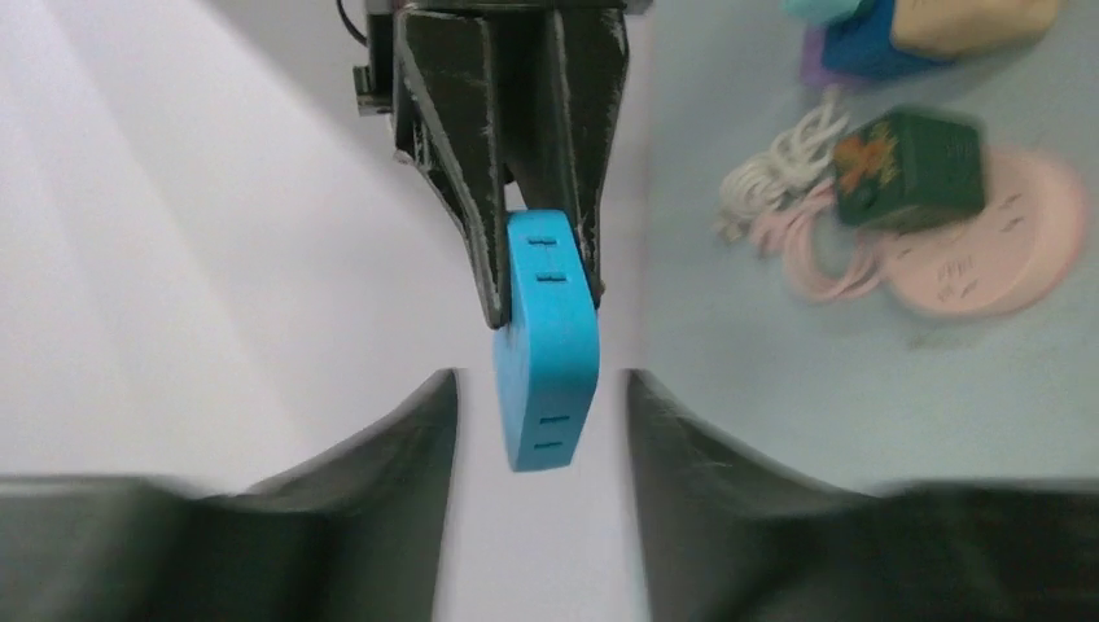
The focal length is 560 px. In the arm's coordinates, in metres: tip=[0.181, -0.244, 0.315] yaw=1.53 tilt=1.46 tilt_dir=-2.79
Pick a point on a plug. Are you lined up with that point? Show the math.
Plug: at (548, 350)
Going straight down, the gripper lands at: (544, 378)
Error right in the picture ≈ 0.029 m
Error up in the picture ≈ 0.001 m
Picture right, in the arm's axes = (cos(yaw), sin(yaw)) = (cos(1.53), sin(1.53)) = (0.041, 0.999)
Picture up, in the arm's axes = (-sin(yaw), cos(yaw)) = (-0.999, 0.041)
Move = error right * picture right + error up * picture up = 0.029 * (0.041, 0.999) + 0.001 * (-0.999, 0.041) = (0.000, 0.029) m
Target = tip + move = (0.181, -0.244) + (0.000, 0.029) = (0.181, -0.215) m
Length of the move = sqrt(0.000^2 + 0.029^2) = 0.029 m
Lined up (within 0.02 m)? 0.029 >= 0.02, so no
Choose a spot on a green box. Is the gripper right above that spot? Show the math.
Green box: at (907, 162)
Going straight down, the gripper lands at: (544, 378)
Error right in the picture ≈ -0.050 m (measured in the arm's xy plane; from this camera angle, the point appears right of the landing spot)
Error up in the picture ≈ 0.132 m
Picture right, in the arm's axes = (cos(yaw), sin(yaw)) = (cos(1.53), sin(1.53)) = (0.041, 0.999)
Picture up, in the arm's axes = (-sin(yaw), cos(yaw)) = (-0.999, 0.041)
Move = error right * picture right + error up * picture up = -0.050 * (0.041, 0.999) + 0.132 * (-0.999, 0.041) = (-0.134, -0.045) m
Target = tip + move = (0.181, -0.244) + (-0.134, -0.045) = (0.047, -0.289) m
Length of the move = sqrt((-0.134)^2 + (-0.045)^2) = 0.141 m
Lined up (within 0.02 m)? 0.141 >= 0.02, so no
